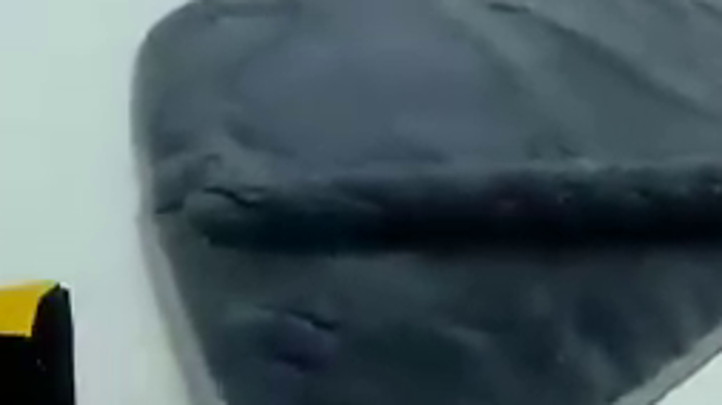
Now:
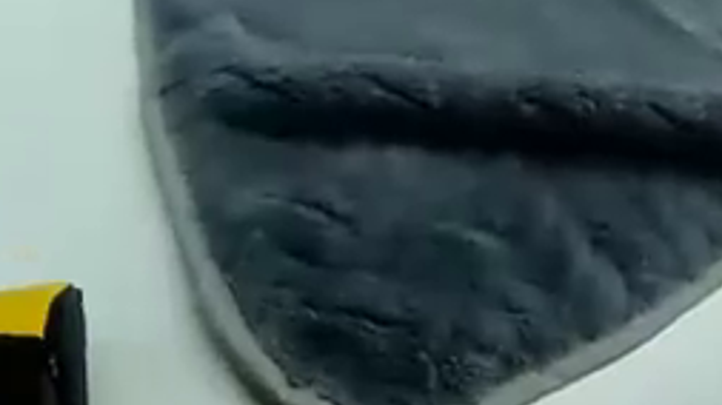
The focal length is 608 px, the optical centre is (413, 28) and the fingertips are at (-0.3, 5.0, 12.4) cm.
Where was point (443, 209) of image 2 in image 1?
[428, 309]
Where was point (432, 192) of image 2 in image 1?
[417, 293]
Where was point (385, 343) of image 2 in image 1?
out of view
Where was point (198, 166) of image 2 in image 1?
[193, 284]
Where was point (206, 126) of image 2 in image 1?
[199, 246]
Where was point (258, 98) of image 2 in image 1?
[244, 217]
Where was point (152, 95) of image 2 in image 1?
[149, 219]
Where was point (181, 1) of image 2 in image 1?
[173, 124]
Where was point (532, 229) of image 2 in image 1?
[517, 320]
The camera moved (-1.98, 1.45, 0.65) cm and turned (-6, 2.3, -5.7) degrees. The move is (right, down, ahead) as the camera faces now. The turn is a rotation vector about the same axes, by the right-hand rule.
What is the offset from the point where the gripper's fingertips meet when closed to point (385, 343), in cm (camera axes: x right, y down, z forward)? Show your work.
Same point in image 1: out of view, so can't triangulate
Depth by eye ≈ 13.3 cm
Right of the camera ≈ -0.7 cm
Down from the camera ≈ 7.6 cm
Offset = (right, down, depth) - fingertips = (-0.7, 7.6, 13.3) - (-0.3, 5.0, 12.4) = (-0.4, 2.6, 0.9) cm
Would the fingertips close on that exact spot? no
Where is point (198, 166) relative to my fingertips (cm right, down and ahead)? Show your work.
Same point in image 1: (193, 284)
Lens distortion: too large to triangulate
Depth by eye ≈ 16.5 cm
Right of the camera ≈ -6.2 cm
Down from the camera ≈ 4.0 cm
Offset = (right, down, depth) - fingertips = (-6.2, 4.0, 16.5) - (-0.3, 5.0, 12.4) = (-5.9, -1.0, 4.1) cm
Would the fingertips close on that exact spot? no
